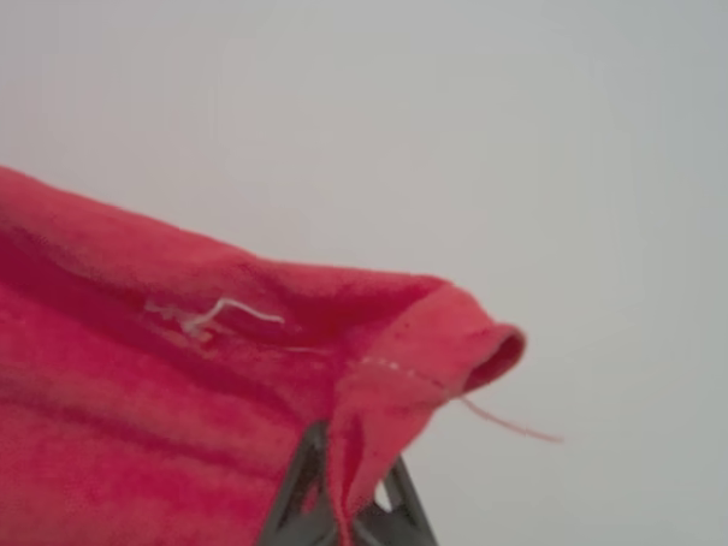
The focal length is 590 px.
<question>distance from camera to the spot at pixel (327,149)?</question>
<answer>35 centimetres.</answer>
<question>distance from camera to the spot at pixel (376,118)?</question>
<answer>34 centimetres.</answer>
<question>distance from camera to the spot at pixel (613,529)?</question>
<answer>36 centimetres.</answer>
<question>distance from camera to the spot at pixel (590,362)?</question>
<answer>37 centimetres.</answer>
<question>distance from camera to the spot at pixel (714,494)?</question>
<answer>37 centimetres.</answer>
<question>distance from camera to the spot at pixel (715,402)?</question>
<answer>37 centimetres.</answer>
